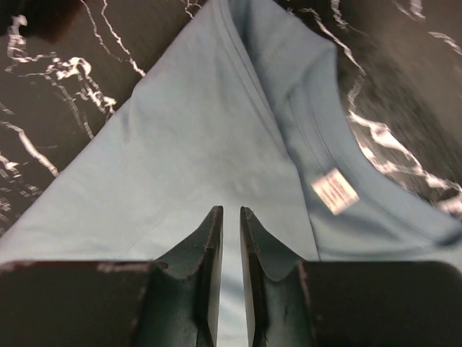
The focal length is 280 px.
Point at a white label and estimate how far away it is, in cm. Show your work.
Pixel: (333, 188)
Opposite edges: (323, 201), (347, 183)
Apparent span = √((347 − 323)² + (201 − 183)²) = 30 px
Actual span ≈ 1.9 cm
Distance from the camera = focal length × actual span ÷ apparent span = 280 × 1.9 ÷ 30 = 17.7 cm
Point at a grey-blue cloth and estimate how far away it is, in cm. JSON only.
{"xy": [234, 123], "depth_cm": 19.5}
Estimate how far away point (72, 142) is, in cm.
23.5
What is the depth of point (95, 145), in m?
0.228
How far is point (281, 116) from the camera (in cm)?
18.6
